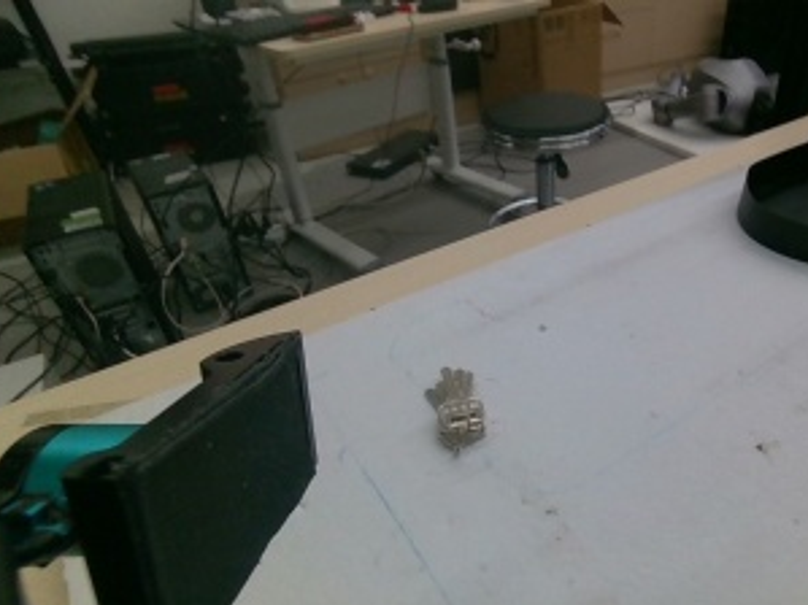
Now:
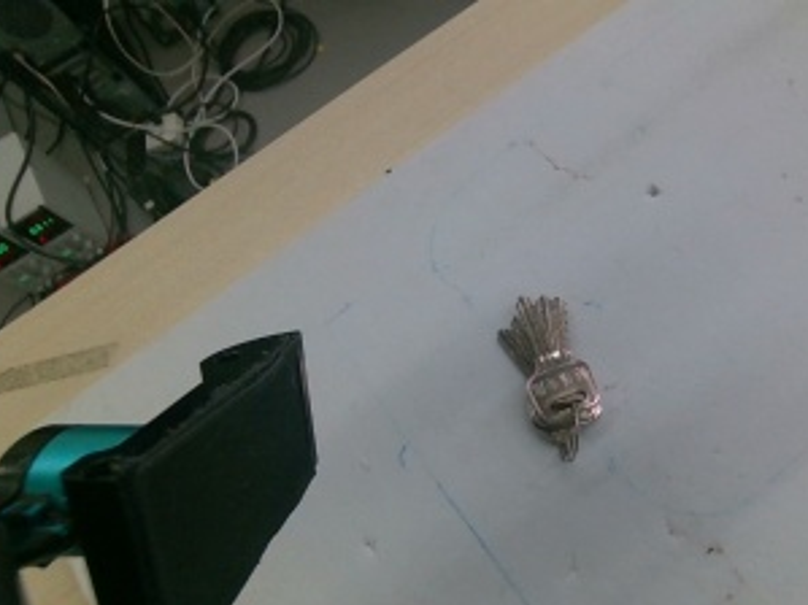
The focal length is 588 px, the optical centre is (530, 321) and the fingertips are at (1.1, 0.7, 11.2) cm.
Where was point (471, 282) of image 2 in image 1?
[414, 365]
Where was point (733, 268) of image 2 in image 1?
[586, 366]
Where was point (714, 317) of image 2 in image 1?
[571, 389]
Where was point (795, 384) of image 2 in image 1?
[619, 424]
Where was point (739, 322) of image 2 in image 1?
[586, 392]
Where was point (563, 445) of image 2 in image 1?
[457, 450]
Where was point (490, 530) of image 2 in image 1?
[394, 498]
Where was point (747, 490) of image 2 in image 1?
[579, 478]
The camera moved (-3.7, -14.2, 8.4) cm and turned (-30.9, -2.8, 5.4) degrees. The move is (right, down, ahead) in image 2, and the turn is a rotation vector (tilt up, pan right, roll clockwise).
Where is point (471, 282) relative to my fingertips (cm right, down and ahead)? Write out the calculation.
Same point in image 1: (414, 365)
Lens distortion: small
With the camera's turn undone = (414, 365) rotated by (30.9, 2.8, -5.4) degrees = (422, 39)
Parallax in y = 39 - 282 = -243 px
Pixels from centre = 39 - 321 = -282 px
Depth = (focal length * move down - pixels from centre * move ahead) / parallax = (588 * (-14.2) - (-282) * 8.4) / (-243) = (-8349.6 - (-2368.8)) / (-243) = -5980.8 / (-243) = 24.6 cm
Right of the camera = (x - centre x) * depth / focal length = (471 - 530) * 24.6 / 588 = -2.5 cm
Down from the camera = (y - centre y) * depth / focal length = (282 - 321) * 24.6 / 588 = -1.6 cm
Offset = (right, down, depth) - fingertips = (-2.5, -1.6, 24.6) - (1.1, 0.7, 11.2) = (-3.6, -2.3, 13.4) cm
Between the fingers? no
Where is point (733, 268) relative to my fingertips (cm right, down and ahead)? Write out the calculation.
Same point in image 1: (586, 366)
Lens distortion: small
With the camera's turn undone = (586, 366) rotated by (30.9, 2.8, -5.4) degrees = (612, 19)
Parallax in y = 19 - 268 = -249 px
Pixels from centre = 19 - 321 = -302 px
Depth = (focal length * move down - pixels from centre * move ahead) / parallax = (588 * (-14.2) - (-302) * 8.4) / (-249) = (-8349.6 - (-2536.8)) / (-249) = -5812.8 / (-249) = 23.3 cm
Right of the camera = (x - centre x) * depth / focal length = (733 - 530) * 23.3 / 588 = 8.0 cm
Down from the camera = (y - centre y) * depth / focal length = (268 - 321) * 23.3 / 588 = -2.1 cm
Offset = (right, down, depth) - fingertips = (8.0, -2.1, 23.3) - (1.1, 0.7, 11.2) = (6.9, -2.8, 12.1) cm
Between the fingers? no
